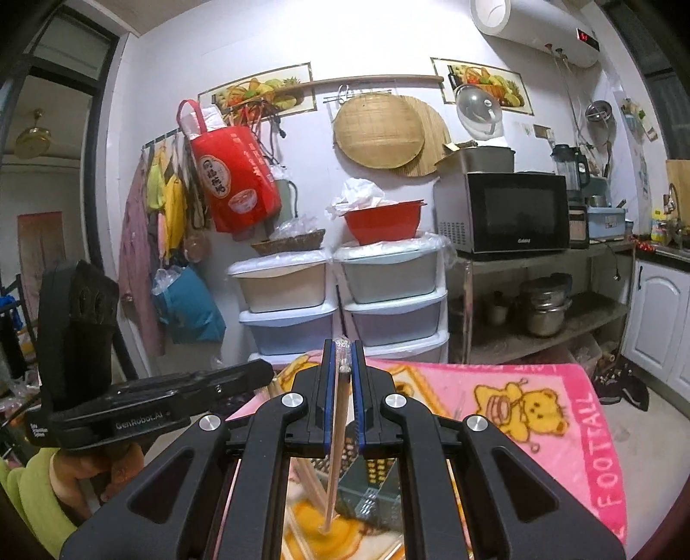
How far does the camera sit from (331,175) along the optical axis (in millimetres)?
1053

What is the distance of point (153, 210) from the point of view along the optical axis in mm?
977

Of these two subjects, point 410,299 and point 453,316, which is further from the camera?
point 453,316

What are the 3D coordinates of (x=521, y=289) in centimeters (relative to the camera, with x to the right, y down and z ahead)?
(74.8, 2.4, 92.3)

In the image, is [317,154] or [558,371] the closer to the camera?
[558,371]

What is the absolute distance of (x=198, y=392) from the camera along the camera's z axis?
0.114 meters

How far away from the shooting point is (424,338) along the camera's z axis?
86.1 cm

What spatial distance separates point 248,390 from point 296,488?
0.327m

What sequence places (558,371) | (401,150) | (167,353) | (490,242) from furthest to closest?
(167,353) → (401,150) → (490,242) → (558,371)

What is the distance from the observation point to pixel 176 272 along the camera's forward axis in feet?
3.076

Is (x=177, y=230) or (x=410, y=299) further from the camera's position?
(x=177, y=230)

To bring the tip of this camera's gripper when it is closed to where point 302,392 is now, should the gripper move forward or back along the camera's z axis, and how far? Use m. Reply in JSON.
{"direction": "back", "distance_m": 0.047}

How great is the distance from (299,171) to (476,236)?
75.2 centimetres

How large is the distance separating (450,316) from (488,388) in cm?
57.1

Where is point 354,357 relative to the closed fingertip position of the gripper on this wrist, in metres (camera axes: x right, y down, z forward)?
(0.004, -0.008, -0.028)

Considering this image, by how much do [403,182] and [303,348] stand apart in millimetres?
785

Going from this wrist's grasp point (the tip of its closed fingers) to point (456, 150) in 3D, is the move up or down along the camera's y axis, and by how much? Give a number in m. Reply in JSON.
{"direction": "up", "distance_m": 0.482}

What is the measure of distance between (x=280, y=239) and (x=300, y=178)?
37.9 centimetres

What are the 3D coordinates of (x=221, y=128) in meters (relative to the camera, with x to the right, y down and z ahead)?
(-0.430, -0.551, 0.749)

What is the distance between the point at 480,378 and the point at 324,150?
1.016 meters

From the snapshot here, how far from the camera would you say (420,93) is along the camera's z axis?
37.65 inches

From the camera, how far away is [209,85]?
3.079 feet

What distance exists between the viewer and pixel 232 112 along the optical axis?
3.191 feet

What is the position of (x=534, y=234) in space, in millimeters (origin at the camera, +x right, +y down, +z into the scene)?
(628, -159, 689)

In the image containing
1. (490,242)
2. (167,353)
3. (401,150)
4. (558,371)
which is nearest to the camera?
(558,371)

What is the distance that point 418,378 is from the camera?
59.6 centimetres

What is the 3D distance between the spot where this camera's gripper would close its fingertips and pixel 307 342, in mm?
781
